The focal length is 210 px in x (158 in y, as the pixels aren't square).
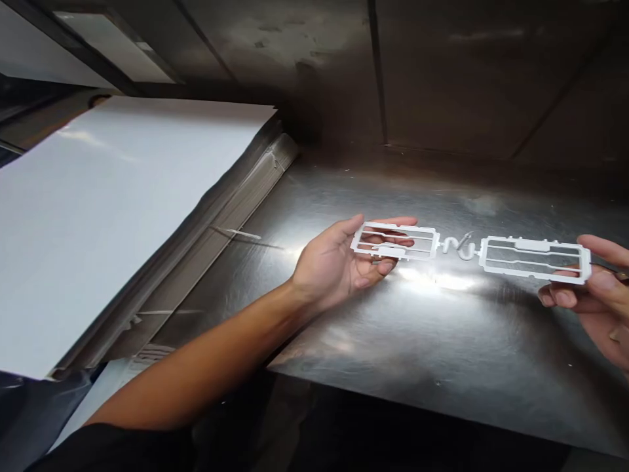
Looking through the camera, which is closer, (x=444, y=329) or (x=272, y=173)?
(x=444, y=329)

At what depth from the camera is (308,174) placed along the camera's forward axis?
1.491ft

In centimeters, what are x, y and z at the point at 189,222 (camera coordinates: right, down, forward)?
(-14.6, -2.2, 34.2)

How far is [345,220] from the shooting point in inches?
8.50

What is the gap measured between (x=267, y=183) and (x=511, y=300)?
0.473 meters

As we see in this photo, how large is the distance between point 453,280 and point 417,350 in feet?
0.413

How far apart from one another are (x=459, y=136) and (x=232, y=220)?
47.2 cm

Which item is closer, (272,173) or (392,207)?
(392,207)

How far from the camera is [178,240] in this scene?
13.47 inches

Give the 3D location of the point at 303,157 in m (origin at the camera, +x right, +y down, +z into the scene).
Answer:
(-0.018, -0.222, 0.481)

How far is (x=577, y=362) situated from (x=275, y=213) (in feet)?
1.721

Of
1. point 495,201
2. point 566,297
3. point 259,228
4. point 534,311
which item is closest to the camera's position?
point 566,297

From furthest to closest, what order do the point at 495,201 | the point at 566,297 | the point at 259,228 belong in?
the point at 259,228, the point at 495,201, the point at 566,297

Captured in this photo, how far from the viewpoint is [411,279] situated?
0.904ft

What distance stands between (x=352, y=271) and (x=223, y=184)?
253mm

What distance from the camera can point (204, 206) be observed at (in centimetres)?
35.2

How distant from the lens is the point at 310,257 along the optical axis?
0.204 m

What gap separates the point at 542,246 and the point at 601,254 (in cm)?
4.6

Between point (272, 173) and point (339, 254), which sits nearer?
point (339, 254)

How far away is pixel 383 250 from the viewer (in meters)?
0.204

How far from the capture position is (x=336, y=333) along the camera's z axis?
0.283 m

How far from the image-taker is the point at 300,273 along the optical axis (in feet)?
0.674

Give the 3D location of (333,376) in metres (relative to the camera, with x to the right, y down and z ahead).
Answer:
(0.023, 0.225, 0.260)
